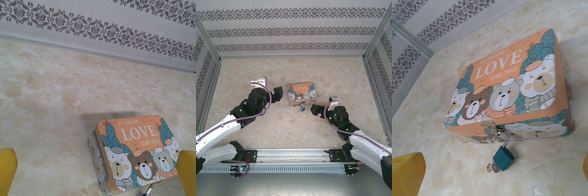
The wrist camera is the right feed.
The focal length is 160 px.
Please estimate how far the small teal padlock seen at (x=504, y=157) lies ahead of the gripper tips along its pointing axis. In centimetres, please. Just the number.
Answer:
9
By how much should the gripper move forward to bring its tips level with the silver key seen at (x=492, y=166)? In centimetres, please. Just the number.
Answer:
10
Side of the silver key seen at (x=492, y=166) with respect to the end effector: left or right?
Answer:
left
